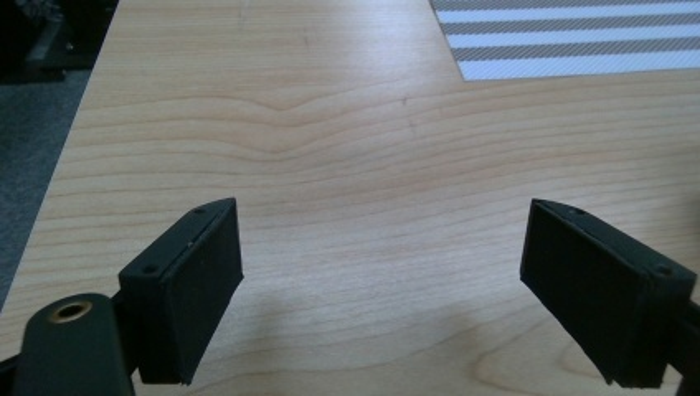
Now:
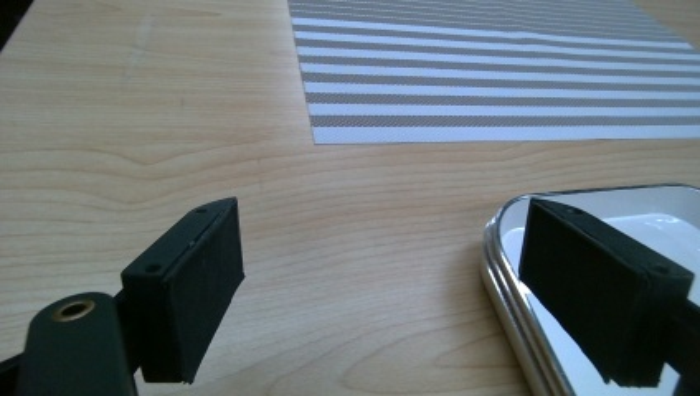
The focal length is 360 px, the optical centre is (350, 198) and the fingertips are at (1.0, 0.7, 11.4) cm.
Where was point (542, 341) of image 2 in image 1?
out of view
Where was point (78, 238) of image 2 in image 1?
[228, 191]
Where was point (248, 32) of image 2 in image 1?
out of view
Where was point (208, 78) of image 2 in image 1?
[329, 13]
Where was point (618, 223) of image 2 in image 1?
out of view
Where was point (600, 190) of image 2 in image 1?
out of view
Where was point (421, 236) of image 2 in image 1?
[619, 187]
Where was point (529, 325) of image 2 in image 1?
out of view
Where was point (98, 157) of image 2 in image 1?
[231, 104]
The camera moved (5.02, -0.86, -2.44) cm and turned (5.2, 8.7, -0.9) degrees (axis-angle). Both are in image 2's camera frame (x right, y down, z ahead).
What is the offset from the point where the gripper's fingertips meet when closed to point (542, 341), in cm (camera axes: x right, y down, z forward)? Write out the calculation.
Match in image 1: out of view, so can't triangulate
Estimated depth: about 13.1 cm
Right of the camera = (x - centre x) * depth / focal length = (542 - 350) * 13.1 / 360 = 7.0 cm
Down from the camera = (y - centre y) * depth / focal length = (341 - 198) * 13.1 / 360 = 5.2 cm
From the fingertips = (right, down, depth) - fingertips = (7.0, 5.2, 13.1) - (1.0, 0.7, 11.4) = (6.0, 4.5, 1.7) cm
Between the fingers? no
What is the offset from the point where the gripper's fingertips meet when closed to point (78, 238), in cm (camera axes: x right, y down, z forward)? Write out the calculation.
Match in image 1: (228, 191)
Lens distortion: small
Without the rotation = (228, 191) rotated by (-5.2, -8.7, 0.9) degrees = (163, 222)
Shift in x = 163 - 78 = 85 px
Pixels from centre = 163 - 350 = -187 px
Depth = (focal length * move right - pixels from centre * move ahead) / shift = (360 * 5.02 - (-187) * (-2.44)) / 85 = (1807.2 - 456.28) / 85 = 1350.92 / 85 = 15.9 cm
Right of the camera: about -12.2 cm
Down from the camera: about 1.8 cm
From the fingertips = (right, down, depth) - fingertips = (-12.2, 1.8, 15.9) - (1.0, 0.7, 11.4) = (-13.2, 1.1, 4.5) cm
Between the fingers? no
